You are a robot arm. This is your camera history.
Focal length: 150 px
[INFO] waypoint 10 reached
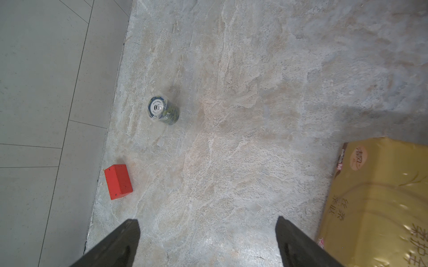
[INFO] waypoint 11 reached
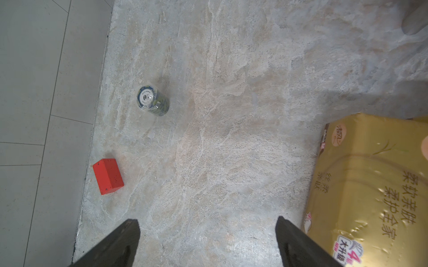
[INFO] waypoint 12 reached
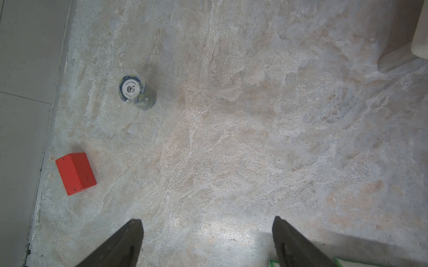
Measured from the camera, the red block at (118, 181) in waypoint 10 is 11.1 inches away.
